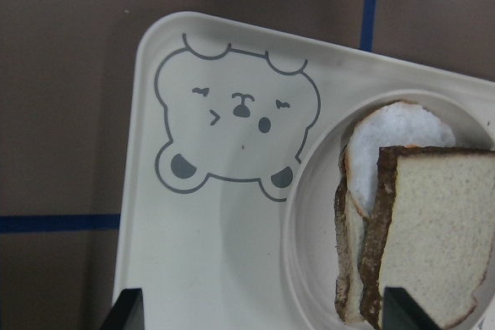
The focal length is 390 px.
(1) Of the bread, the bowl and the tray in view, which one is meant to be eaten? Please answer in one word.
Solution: Bread
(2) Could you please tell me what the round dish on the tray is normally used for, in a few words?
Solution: Holding or serving food
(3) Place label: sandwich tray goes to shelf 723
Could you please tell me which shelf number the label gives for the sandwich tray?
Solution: The label says the sandwich tray goes to shelf 723.
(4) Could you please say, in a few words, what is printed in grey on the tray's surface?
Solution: A winking cartoon animal face
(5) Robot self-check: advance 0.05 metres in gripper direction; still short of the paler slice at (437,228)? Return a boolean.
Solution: True
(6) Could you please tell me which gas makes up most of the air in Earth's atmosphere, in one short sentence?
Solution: Nitrogen makes up most of the air in Earth's atmosphere.
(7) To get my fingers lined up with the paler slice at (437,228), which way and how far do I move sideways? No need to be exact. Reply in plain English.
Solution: For the paler slice at (437,228): 0.13 metres right.
